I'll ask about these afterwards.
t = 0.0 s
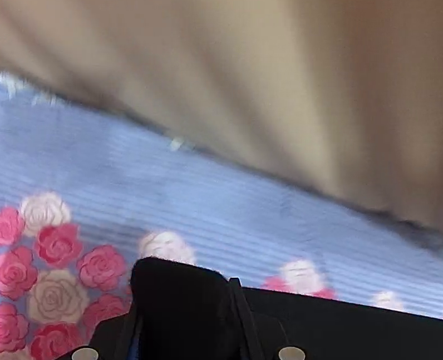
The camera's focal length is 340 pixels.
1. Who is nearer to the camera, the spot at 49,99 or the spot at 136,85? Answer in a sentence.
Of the spot at 49,99 and the spot at 136,85, the lower depth value goes to the spot at 136,85.
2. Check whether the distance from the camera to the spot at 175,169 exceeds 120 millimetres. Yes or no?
yes
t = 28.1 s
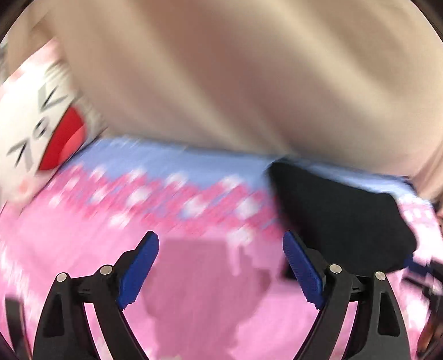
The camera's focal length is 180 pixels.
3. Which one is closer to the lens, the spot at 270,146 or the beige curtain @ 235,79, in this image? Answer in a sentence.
Of the spot at 270,146 and the beige curtain @ 235,79, nearest the camera position is the beige curtain @ 235,79.
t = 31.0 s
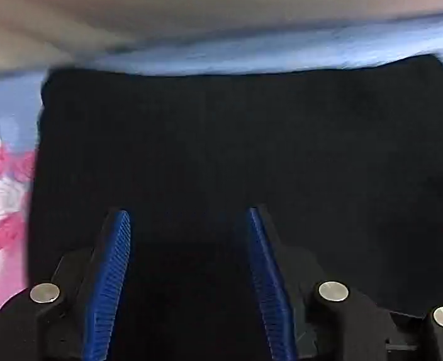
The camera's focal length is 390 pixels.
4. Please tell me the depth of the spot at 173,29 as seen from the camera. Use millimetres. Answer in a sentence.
The photo places the spot at 173,29 at a depth of 307 millimetres.
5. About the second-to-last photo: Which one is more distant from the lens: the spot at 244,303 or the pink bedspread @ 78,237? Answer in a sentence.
Of the two, the spot at 244,303 and the pink bedspread @ 78,237, the farther is the pink bedspread @ 78,237.
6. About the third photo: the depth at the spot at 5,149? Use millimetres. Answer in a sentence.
The spot at 5,149 appears at a camera distance of 263 millimetres.
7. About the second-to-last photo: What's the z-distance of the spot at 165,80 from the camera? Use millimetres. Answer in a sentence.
The distance between the camera and the spot at 165,80 comes out to 269 millimetres.
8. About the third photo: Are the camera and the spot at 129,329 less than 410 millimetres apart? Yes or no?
yes
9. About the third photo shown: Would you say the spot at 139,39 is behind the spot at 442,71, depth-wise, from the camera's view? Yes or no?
yes
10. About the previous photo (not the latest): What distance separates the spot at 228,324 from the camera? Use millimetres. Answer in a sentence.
The camera is separated from the spot at 228,324 by 150 millimetres.
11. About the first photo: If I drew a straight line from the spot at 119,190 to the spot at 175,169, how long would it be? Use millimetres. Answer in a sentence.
In the real scene, the spot at 119,190 and the spot at 175,169 are separated by 47 millimetres, point to point.
